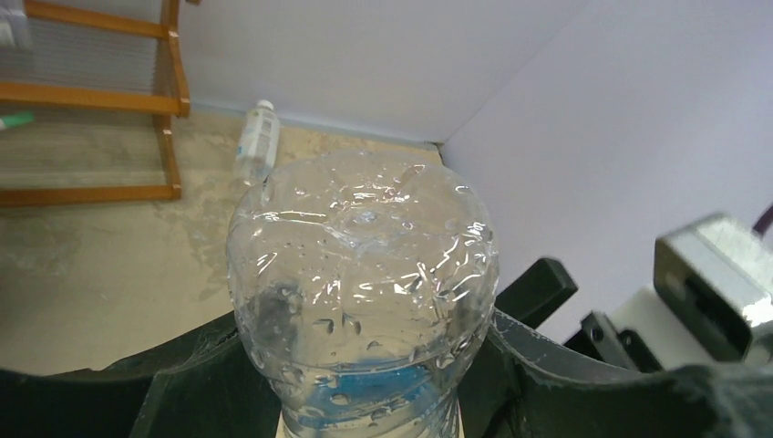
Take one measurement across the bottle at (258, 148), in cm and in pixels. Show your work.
Actual span: about 5.9 cm
Edges: (238, 145), (276, 151)
Apparent span = sqrt((276 - 238)^2 + (151 - 145)^2) = 38 px
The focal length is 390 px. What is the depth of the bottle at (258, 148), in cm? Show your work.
Distance from the camera = focal length * actual span / apparent span = 390 * 5.9 / 38 = 60.6 cm
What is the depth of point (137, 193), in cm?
53.7
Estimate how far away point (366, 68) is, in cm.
72.7
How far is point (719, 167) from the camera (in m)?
0.57
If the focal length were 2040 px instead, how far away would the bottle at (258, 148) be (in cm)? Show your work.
Distance from the camera = focal length * actual span / apparent span = 2040 * 5.9 / 38 = 316.7 cm
